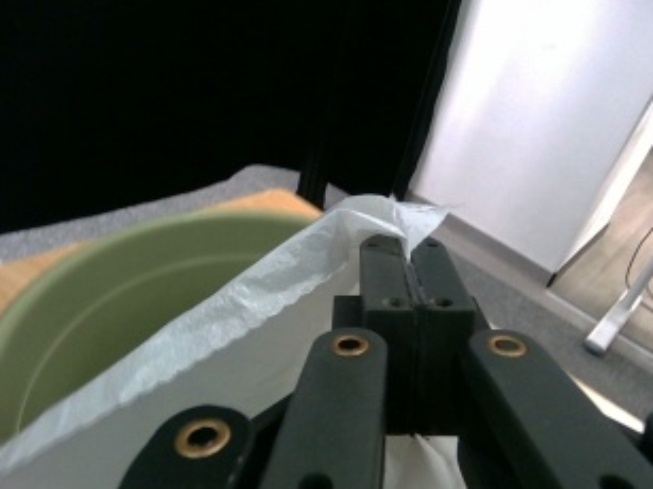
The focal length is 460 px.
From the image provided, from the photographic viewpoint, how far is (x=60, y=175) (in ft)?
4.109

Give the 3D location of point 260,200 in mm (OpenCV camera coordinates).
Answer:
(-97, -65, 700)

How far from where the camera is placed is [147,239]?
25.7 cm

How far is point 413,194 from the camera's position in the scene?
208.4 centimetres

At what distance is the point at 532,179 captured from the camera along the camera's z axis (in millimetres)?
1716

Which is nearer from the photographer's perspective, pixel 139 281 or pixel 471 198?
pixel 139 281

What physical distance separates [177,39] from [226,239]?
1.148 m

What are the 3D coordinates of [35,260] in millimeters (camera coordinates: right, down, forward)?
(-306, 17, 508)

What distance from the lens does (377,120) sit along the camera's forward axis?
60.23 inches

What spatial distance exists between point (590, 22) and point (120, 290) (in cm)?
169.8

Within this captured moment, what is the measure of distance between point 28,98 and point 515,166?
1551 millimetres

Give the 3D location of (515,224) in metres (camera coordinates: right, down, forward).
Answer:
(0.763, -0.082, 1.812)

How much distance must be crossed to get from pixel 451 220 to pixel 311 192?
648mm

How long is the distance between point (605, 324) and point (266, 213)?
5.577ft

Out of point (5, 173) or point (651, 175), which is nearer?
point (5, 173)

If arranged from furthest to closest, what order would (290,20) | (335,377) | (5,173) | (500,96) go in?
(500,96)
(290,20)
(5,173)
(335,377)

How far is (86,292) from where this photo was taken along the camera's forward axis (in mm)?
231

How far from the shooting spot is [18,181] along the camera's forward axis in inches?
47.02

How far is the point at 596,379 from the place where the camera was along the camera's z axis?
4.617 feet

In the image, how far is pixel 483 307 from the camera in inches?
63.47

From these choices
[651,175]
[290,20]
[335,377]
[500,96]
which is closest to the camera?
[335,377]

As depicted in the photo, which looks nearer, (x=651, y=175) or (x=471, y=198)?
(x=471, y=198)

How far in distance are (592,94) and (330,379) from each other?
5.804ft
